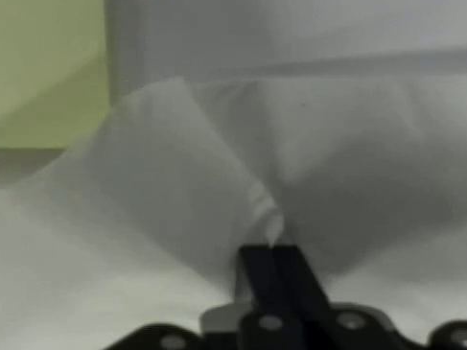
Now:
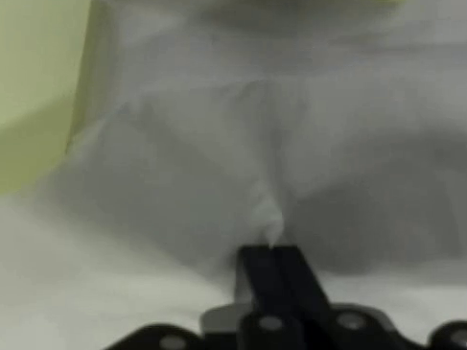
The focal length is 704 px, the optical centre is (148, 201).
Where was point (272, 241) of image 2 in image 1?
moved
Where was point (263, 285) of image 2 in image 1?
on the gripper
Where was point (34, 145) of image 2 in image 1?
out of view
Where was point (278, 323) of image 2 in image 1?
on the gripper
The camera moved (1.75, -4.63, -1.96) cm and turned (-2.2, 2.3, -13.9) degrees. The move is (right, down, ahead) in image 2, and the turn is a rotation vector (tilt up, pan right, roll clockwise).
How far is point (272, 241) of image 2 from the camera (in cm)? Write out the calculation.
In image 1: it moved, so can't triangulate
Depth by eye ≈ 16.4 cm
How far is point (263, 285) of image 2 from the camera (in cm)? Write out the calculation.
In image 1: it moves with the camera, so can't triangulate
Depth by eye ≈ 14.6 cm
